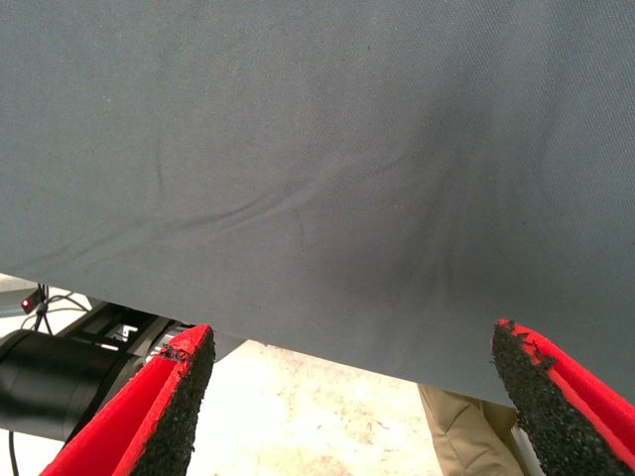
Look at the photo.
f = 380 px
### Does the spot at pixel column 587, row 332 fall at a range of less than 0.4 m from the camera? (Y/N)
Y.

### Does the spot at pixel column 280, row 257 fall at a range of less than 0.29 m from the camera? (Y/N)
Y.

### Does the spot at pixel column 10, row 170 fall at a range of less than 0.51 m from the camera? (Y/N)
Y.

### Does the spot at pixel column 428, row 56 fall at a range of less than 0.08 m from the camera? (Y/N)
N.

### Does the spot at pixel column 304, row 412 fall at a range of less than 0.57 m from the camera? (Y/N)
N.

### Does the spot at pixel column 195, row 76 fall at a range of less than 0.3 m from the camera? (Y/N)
Y.

